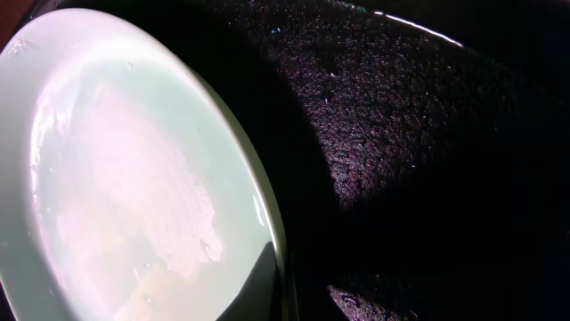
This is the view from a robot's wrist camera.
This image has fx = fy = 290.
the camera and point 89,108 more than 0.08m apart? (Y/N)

Y

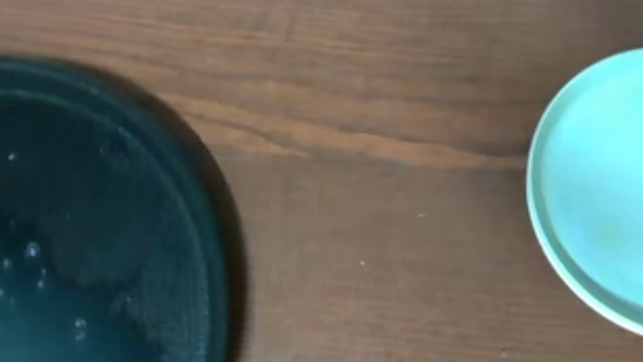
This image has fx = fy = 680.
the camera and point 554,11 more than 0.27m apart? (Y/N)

Y

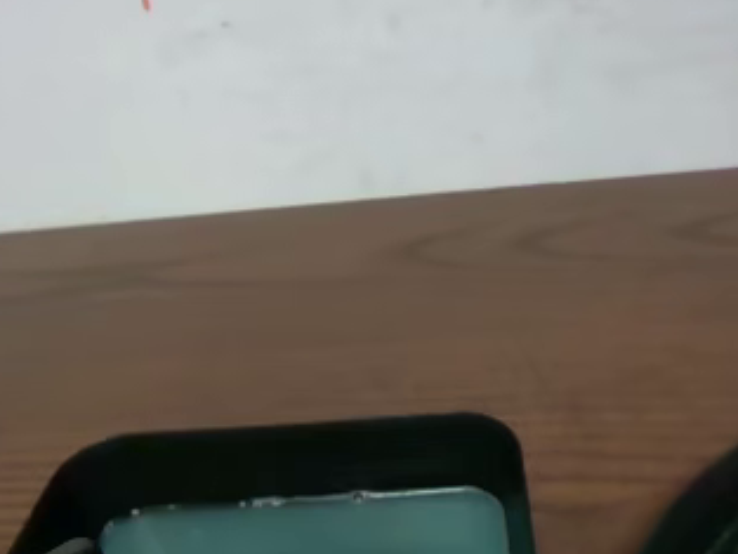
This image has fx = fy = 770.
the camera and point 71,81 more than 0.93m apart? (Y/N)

N

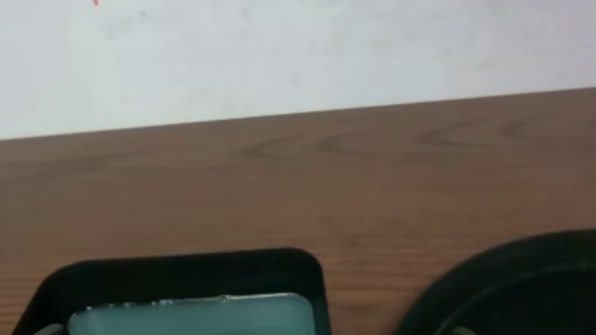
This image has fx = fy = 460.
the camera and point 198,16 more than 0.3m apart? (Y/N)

Y

